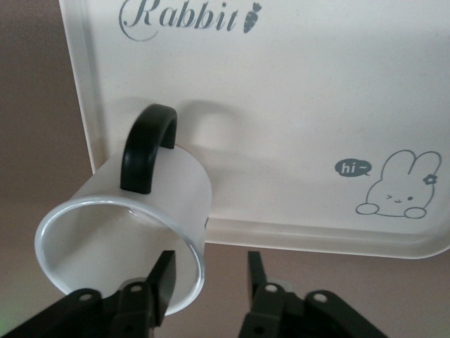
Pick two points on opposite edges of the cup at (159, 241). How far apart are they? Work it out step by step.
Physical size ≈ 8.8 cm
Opposite edges: (91, 177), (203, 282)
Size in pixels = √((203 − 91)² + (282 − 177)²) = 154 px
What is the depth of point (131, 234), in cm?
21.0
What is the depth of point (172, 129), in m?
0.18
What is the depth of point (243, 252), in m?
0.26
